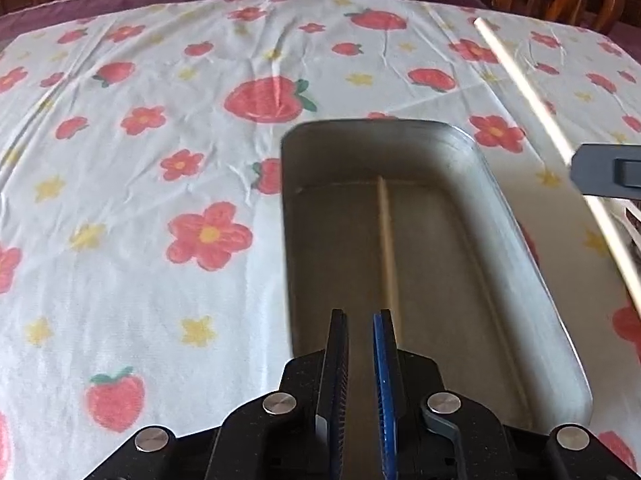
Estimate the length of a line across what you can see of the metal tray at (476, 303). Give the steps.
True size ≈ 13.0 cm
Edges: (291, 329), (525, 244)
Size in the image = √((525 - 291)² + (329 - 244)²) = 249 px
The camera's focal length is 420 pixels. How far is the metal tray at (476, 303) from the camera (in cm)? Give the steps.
Distance from the camera = focal length · true size / size in the image = 420 · 13.0 / 249 = 21.9 cm
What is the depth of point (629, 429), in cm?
18.4
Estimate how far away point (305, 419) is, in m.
0.078
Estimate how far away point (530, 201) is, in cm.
30.2
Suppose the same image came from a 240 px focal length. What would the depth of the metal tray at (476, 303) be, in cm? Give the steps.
Distance from the camera = focal length · true size / size in the image = 240 · 13.0 / 249 = 12.5 cm
